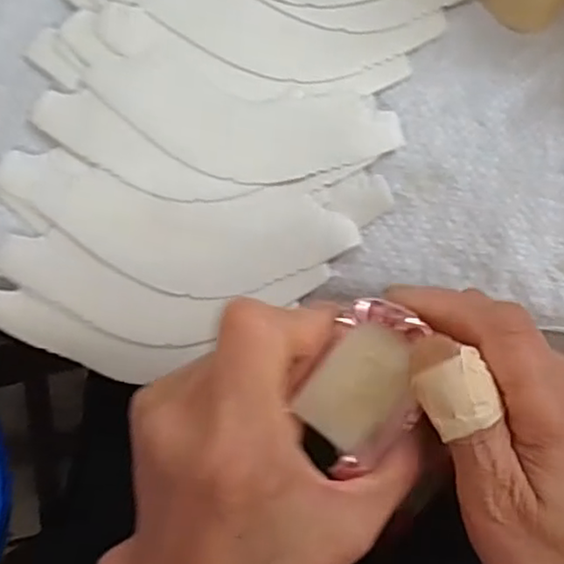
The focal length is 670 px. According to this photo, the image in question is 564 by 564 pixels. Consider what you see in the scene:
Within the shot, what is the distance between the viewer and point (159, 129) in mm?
262

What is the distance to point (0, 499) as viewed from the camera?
1.149 feet

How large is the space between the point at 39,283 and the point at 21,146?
51 mm

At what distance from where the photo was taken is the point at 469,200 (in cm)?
26.1

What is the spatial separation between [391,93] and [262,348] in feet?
0.45

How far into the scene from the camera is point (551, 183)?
0.26 meters

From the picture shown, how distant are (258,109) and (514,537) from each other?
17.7cm

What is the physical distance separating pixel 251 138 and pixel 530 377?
13.8cm

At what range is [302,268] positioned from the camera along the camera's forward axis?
25.5 centimetres

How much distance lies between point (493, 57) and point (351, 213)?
90 mm

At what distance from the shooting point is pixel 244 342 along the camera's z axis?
0.588 ft

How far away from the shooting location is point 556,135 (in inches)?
10.39

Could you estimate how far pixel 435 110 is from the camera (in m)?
0.27

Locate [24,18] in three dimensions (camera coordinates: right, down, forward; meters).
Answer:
(-0.096, -0.100, 0.278)

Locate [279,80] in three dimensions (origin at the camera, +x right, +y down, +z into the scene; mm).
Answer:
(1, -77, 264)

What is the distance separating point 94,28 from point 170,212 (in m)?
0.08

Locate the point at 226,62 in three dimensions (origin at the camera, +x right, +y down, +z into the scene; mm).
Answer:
(-19, -84, 265)

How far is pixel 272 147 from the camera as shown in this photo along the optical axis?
0.26 meters
